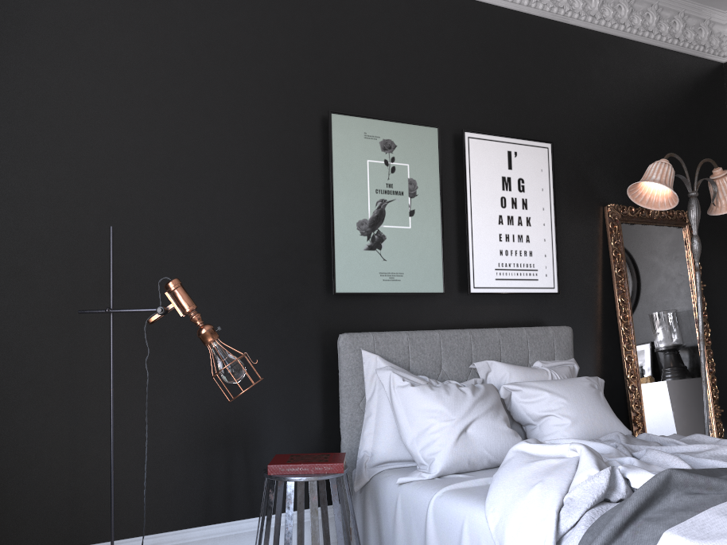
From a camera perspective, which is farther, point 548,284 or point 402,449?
point 548,284

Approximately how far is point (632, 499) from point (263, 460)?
2.08 metres

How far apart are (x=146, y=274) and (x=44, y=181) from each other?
65 centimetres

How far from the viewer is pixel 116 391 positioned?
3.48 meters

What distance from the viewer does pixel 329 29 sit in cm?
423

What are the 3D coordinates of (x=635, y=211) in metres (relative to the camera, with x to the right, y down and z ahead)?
(2.08, -0.47, 5.38)

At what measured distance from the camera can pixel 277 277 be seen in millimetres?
3944

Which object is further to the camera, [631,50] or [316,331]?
[631,50]

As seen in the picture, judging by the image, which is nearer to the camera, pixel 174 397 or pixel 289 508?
pixel 289 508

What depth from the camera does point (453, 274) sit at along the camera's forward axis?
4.54 m

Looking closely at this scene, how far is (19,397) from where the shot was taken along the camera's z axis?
3.27m

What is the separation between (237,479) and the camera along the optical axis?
374cm

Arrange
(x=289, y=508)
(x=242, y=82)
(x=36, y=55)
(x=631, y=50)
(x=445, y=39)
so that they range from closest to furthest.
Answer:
(x=289, y=508) → (x=36, y=55) → (x=242, y=82) → (x=445, y=39) → (x=631, y=50)

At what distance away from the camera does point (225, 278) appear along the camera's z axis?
3795mm

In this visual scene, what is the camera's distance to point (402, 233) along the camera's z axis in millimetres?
4311

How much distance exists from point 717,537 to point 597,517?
0.48 meters

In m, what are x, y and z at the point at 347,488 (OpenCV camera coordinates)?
(-0.08, 1.00, 3.26)

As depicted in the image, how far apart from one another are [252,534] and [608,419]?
2075 mm

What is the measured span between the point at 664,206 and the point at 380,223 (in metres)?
1.89

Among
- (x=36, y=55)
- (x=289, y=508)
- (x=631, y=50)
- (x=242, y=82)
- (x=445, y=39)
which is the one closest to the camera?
(x=289, y=508)

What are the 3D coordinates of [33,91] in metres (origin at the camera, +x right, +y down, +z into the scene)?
(-1.59, -0.87, 3.41)

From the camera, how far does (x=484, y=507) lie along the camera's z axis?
291 centimetres

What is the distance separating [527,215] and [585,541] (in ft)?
9.27
